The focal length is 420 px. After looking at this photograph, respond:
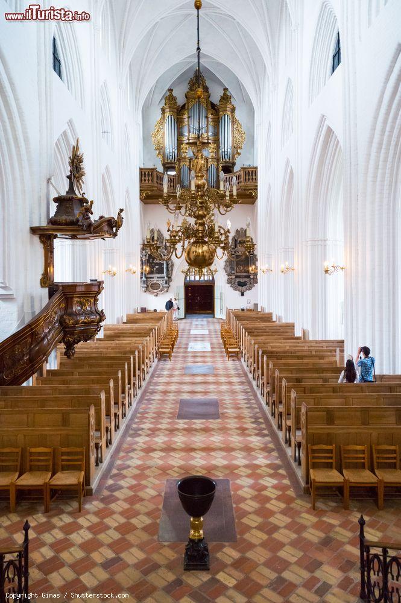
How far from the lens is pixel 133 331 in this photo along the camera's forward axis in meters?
14.6

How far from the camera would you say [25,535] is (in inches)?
126

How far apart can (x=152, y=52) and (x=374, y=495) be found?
2618 centimetres

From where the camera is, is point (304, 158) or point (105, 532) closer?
point (105, 532)

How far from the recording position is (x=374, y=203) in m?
9.52

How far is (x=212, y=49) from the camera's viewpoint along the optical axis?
1008 inches

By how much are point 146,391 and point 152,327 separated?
530 cm

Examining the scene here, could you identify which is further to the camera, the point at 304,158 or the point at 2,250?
the point at 304,158

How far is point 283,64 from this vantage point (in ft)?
61.6

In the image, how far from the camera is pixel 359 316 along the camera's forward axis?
9898 mm

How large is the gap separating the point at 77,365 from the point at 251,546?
6.16 meters

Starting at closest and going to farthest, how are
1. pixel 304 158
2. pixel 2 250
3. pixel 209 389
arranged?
pixel 2 250, pixel 209 389, pixel 304 158

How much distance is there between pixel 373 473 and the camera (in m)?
5.41

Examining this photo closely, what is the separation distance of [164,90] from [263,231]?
13.2 meters

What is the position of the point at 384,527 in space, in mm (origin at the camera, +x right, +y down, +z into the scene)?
(2053, 2521, 4648)

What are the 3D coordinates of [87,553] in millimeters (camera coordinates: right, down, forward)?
(-1163, 2602, 4293)

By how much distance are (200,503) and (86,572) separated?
4.15 ft

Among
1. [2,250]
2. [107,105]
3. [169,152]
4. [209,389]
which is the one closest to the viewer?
[2,250]

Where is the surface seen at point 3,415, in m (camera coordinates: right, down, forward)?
(-2.76, 1.60, 5.84)

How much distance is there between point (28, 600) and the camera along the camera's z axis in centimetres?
354

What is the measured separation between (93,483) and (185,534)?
1.68 m

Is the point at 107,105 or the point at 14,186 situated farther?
the point at 107,105

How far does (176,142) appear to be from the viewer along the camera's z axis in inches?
1133
